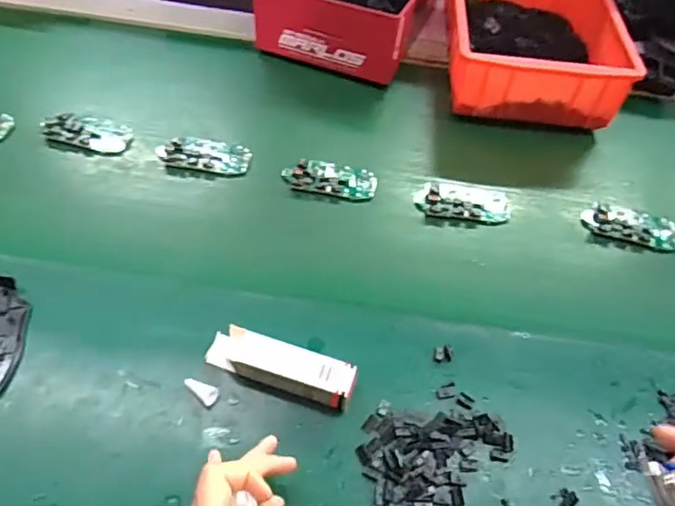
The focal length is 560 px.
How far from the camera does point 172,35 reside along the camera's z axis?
0.79 metres

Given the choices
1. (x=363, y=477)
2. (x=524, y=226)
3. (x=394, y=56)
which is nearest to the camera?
(x=363, y=477)

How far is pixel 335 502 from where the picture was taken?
40.6 cm

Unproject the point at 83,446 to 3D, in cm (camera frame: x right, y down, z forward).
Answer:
(-19.0, 14.4, 41.8)

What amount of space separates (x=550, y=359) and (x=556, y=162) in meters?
0.33

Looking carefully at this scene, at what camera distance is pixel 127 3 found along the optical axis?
782 millimetres

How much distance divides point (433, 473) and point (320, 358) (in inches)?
4.77

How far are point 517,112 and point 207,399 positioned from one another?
0.49 meters

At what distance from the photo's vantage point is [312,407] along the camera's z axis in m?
0.45

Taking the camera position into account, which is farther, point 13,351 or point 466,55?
point 466,55

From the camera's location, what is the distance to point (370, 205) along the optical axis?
0.59m

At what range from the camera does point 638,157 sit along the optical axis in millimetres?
1110

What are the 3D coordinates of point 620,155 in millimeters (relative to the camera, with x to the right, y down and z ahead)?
(579, -199, 1150)

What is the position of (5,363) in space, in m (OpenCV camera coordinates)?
(-0.266, 0.089, 0.450)

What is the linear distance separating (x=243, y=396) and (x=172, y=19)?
56.5 cm

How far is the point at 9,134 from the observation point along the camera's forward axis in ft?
2.02

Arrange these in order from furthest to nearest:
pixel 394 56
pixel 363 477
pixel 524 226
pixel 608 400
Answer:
pixel 394 56 > pixel 524 226 > pixel 608 400 > pixel 363 477

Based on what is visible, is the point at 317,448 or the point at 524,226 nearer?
the point at 317,448

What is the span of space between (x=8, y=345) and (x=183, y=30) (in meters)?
0.51

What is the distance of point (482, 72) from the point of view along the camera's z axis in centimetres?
63.8

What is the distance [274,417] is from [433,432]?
126mm

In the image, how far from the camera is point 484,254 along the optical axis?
55.3 cm

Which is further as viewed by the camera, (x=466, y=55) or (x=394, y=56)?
(x=394, y=56)
